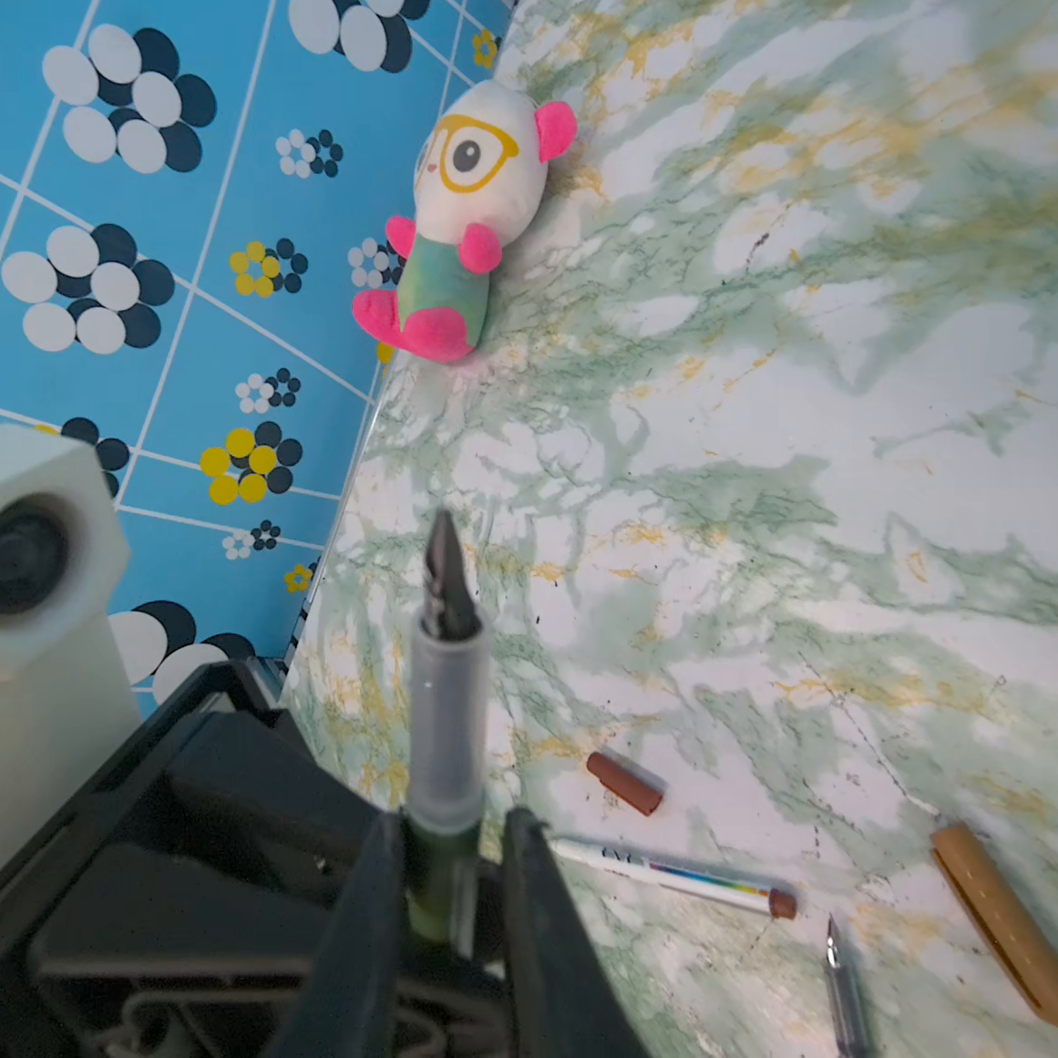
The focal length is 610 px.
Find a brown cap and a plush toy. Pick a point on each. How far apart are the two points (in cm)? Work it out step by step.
Brown cap: at (628, 786), depth ≈ 31.2 cm
Plush toy: at (494, 140), depth ≈ 42.1 cm
Difference in the image plane ≈ 37.4 cm
Depth difference = 42.1 - 31.2 = 10.9 cm
Total distance = √(difference in the image plane² + depth difference²) = √(37.4² + 10.9²) = 39.0 cm
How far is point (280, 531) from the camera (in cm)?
65.0
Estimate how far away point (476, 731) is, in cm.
8.3
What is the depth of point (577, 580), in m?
0.371
